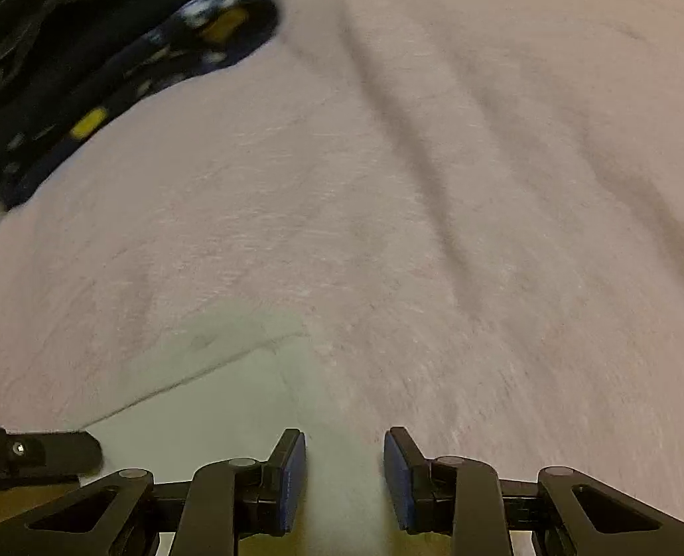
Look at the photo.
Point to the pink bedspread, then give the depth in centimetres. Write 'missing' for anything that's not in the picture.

(539,192), 21.3cm

